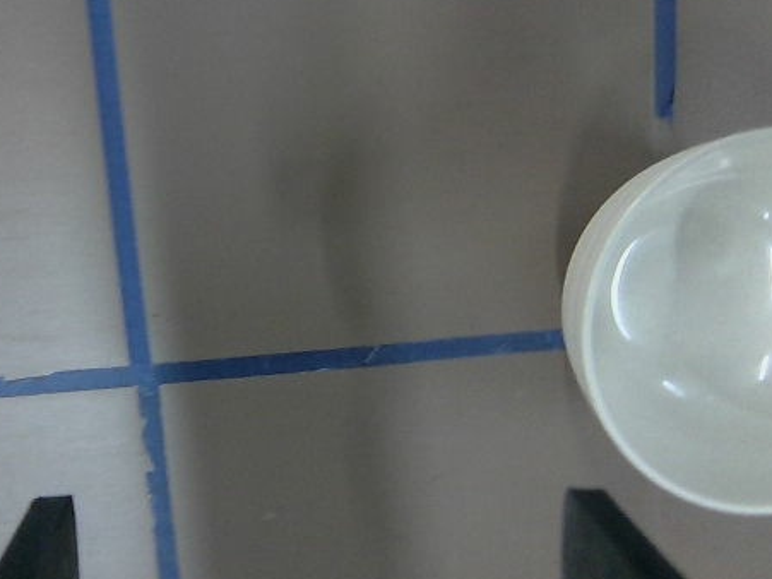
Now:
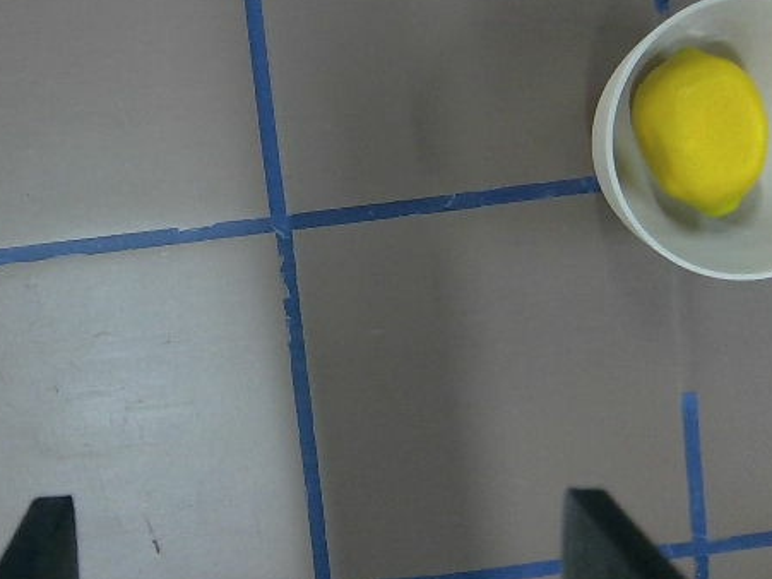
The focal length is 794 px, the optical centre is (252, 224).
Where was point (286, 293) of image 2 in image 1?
[150, 466]
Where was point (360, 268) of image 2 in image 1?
[247, 435]
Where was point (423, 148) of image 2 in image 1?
[337, 284]
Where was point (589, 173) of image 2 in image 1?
[557, 328]
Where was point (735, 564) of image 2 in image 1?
out of view
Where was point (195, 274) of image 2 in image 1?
[27, 438]
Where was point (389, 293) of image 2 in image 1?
[285, 469]
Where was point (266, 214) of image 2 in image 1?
[123, 363]
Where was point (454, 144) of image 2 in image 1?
[379, 280]
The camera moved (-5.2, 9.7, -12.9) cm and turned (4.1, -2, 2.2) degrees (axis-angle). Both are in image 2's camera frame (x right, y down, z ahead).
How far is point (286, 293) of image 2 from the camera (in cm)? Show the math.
Match in image 1: (150, 466)
Lens distortion: small
Without the rotation = (150, 466) rotated by (-4.1, 2, -2.2) degrees = (187, 532)
Parallax in y = 532 - 293 = 239 px
Pixels from centre = 532 - 224 = 308 px
Depth = (focal length · move down - pixels from centre · move ahead) / parallax = (794 · 9.7 - 308 · (-12.9)) / 239 = (7701.8 - (-3973.2)) / 239 = 11675 / 239 = 48.8 cm
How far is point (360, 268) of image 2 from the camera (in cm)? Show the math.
Match in image 1: (247, 435)
Lens distortion: small
Without the rotation = (247, 435) rotated by (-4.1, 2, -2.2) degrees = (284, 497)
Parallax in y = 497 - 268 = 229 px
Pixels from centre = 497 - 224 = 273 px
Depth = (focal length · move down - pixels from centre · move ahead) / parallax = (794 · 9.7 - 273 · (-12.9)) / 229 = (7701.8 - (-3521.7)) / 229 = 11223.5 / 229 = 49.0 cm
